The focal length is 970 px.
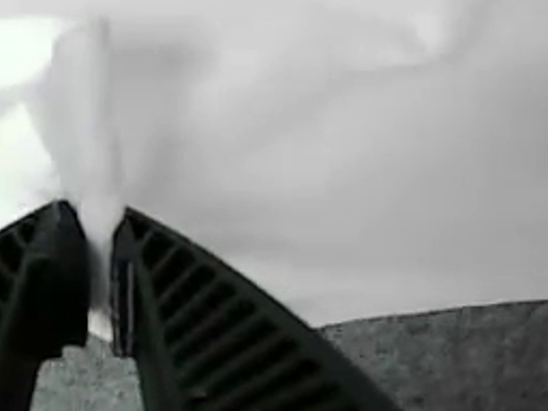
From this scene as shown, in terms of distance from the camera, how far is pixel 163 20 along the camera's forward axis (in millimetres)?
163

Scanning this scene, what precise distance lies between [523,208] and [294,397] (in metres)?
0.10

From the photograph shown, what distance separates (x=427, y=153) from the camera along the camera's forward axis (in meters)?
0.18

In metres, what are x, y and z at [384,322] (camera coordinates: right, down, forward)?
(0.022, 0.023, 0.208)

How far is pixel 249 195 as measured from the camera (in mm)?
178

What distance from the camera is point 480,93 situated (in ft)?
0.57

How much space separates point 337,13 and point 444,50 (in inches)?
0.75

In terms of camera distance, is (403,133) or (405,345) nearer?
(403,133)

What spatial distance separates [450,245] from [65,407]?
88 mm

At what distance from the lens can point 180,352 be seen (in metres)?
0.10

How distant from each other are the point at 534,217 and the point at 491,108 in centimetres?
2.4

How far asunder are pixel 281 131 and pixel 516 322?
7.1 cm

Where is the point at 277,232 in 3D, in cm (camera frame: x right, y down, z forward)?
(0.0, 0.5, 18.2)

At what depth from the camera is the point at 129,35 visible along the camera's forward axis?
16.3cm

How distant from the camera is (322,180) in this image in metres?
0.18

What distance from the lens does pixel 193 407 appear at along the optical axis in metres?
0.10

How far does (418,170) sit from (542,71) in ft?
0.09

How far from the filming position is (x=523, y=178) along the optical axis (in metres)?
0.18

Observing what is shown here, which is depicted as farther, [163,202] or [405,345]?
[405,345]

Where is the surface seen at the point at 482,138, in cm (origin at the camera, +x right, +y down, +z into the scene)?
(3.6, -1.2, 17.9)
